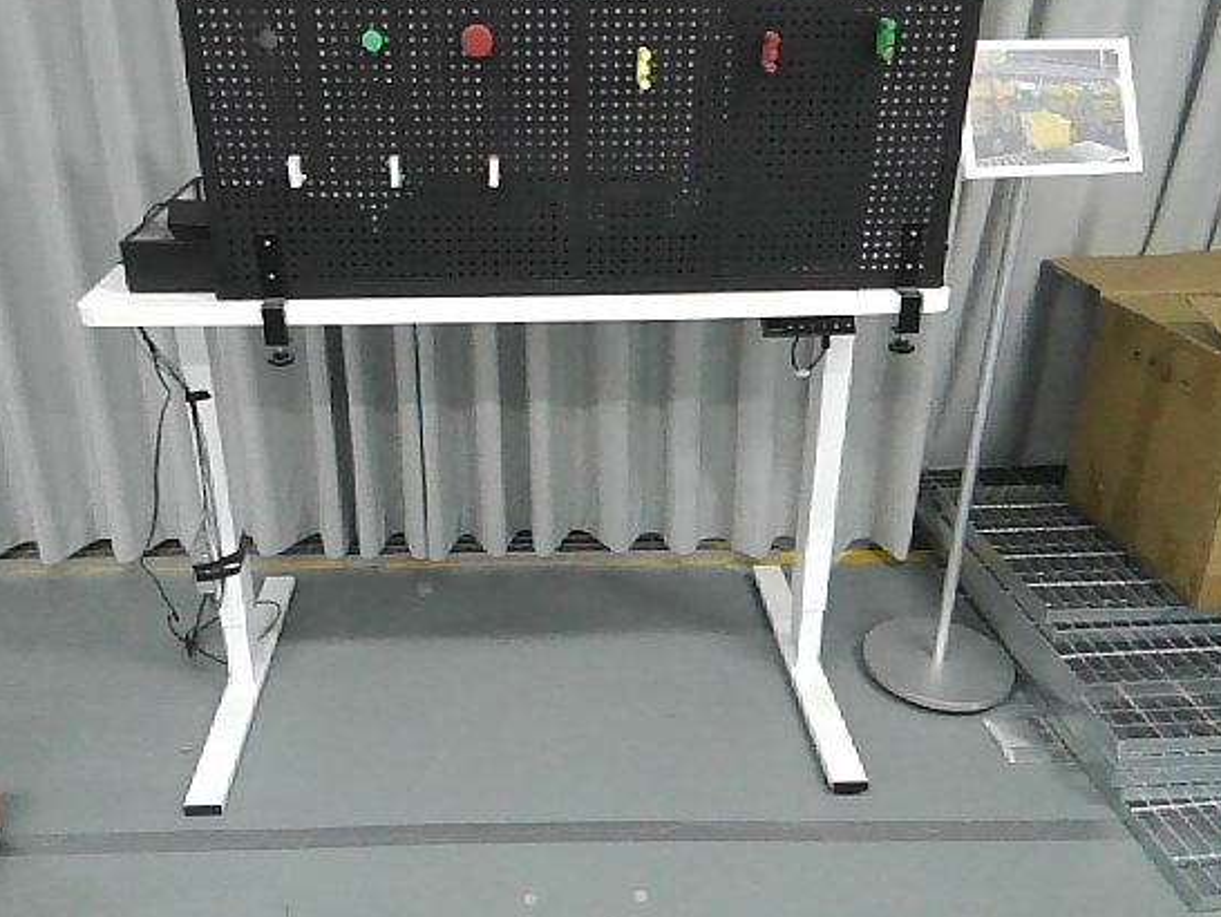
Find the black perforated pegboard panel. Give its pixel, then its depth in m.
(410, 112), 1.371 m
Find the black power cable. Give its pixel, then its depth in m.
(222, 562), 1.932 m
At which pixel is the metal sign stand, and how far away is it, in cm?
(1034, 108), 166.2 cm
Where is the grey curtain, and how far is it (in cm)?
(12, 90), 208.6 cm
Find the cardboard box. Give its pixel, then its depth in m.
(1157, 383), 1.952 m
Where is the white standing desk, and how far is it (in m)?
(806, 607), 2.044 m
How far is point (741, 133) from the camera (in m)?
1.43
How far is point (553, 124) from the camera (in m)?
1.42
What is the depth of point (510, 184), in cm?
142.2
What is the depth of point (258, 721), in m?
1.99
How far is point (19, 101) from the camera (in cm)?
210.1
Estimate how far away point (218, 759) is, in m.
1.91
